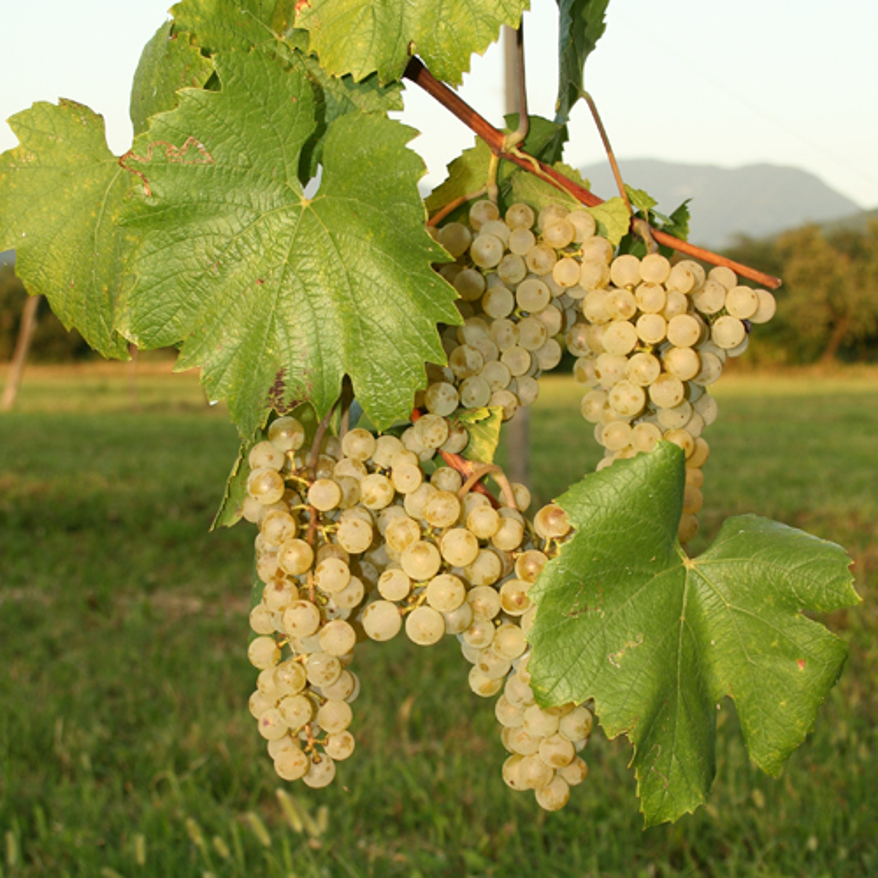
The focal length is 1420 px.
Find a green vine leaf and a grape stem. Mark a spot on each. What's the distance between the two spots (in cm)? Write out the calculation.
Green vine leaf: pixel (283, 250), depth ~ 54.4 cm
Grape stem: pixel (555, 174), depth ~ 58.5 cm
Difference across the image ~ 11.4 cm
Depth difference = 58.5 - 54.4 = 4.1 cm
Total distance = sqrt(difference across the image**2 + depth difference**2) = sqrt(11.4**2 + 4.1**2) = 12.1 cm
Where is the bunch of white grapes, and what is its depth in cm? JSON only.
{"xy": [388, 587], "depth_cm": 57.6}
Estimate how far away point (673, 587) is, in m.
0.560
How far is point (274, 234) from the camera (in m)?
0.546
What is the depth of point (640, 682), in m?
0.545
